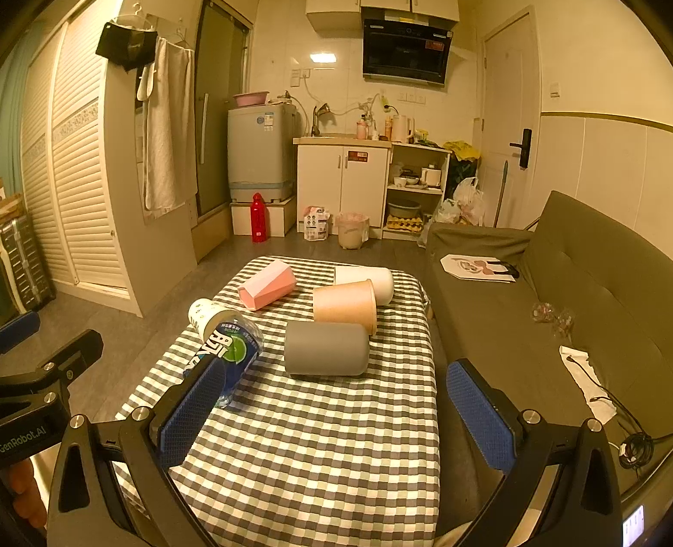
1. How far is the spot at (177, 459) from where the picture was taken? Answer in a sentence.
The spot at (177, 459) lies at roughly 5.7 cm from the camera.
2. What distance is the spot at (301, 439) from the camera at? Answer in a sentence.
The estimated depth of the spot at (301, 439) from the camera is 25.0 cm.
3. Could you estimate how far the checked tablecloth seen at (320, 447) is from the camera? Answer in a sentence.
The checked tablecloth seen at (320, 447) is at a depth of 24.2 cm.
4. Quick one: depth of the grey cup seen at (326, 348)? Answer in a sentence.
In camera coordinates, the grey cup seen at (326, 348) has a depth of 30.6 cm.
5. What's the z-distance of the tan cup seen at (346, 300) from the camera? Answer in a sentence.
The photo places the tan cup seen at (346, 300) at a depth of 37.4 cm.
